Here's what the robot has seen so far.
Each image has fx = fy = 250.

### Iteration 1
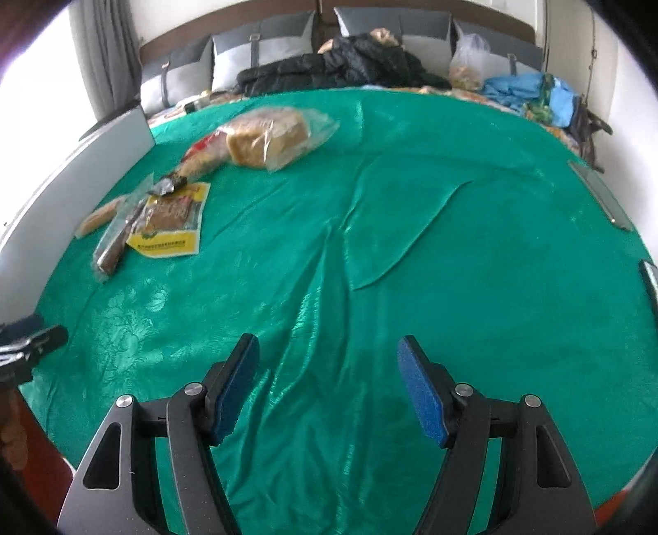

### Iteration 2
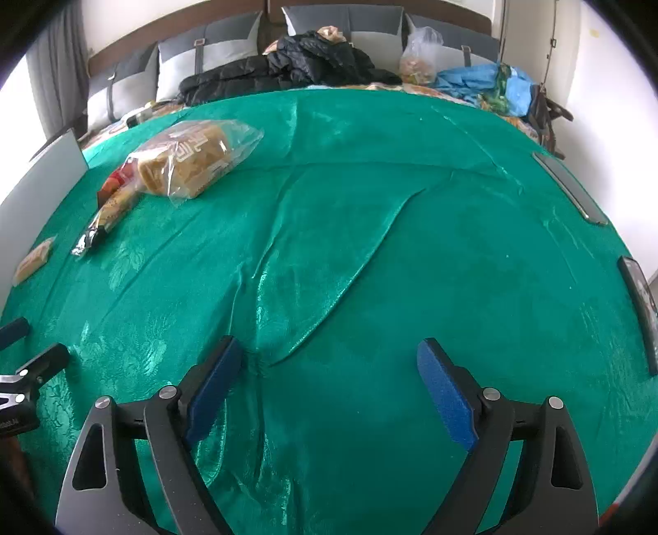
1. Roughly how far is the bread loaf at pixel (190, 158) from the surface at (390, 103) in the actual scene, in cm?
35.8
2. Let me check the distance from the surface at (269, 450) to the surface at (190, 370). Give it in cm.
4.9
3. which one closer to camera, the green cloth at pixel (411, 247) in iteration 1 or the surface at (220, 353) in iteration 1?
surface at (220, 353) in iteration 1
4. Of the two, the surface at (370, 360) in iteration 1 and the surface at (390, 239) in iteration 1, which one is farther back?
surface at (390, 239) in iteration 1
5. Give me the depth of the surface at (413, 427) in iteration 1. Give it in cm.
10.2
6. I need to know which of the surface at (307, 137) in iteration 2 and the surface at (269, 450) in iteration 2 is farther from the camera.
surface at (307, 137) in iteration 2
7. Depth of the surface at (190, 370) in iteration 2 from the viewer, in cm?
8.0
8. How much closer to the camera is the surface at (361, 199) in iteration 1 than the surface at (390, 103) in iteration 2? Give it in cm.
15.6
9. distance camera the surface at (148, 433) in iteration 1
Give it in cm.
5.7
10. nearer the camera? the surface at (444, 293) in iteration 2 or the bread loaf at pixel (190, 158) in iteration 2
surface at (444, 293) in iteration 2
